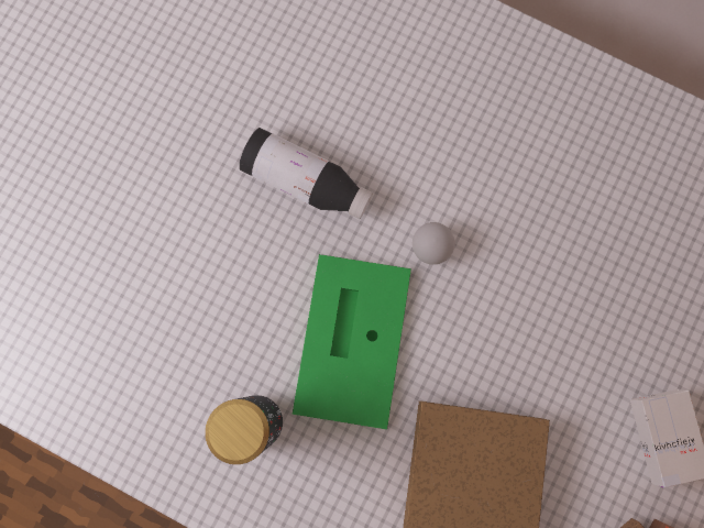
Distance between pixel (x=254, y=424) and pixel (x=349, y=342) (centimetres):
17
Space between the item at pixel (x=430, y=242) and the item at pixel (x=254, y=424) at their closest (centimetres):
20
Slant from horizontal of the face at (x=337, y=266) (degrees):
0
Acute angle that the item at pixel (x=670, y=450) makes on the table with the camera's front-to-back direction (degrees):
12
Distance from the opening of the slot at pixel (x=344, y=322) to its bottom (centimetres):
1
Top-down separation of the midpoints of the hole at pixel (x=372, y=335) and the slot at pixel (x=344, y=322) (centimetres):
3
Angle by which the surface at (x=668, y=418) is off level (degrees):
0
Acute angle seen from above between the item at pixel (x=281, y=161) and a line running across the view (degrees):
27
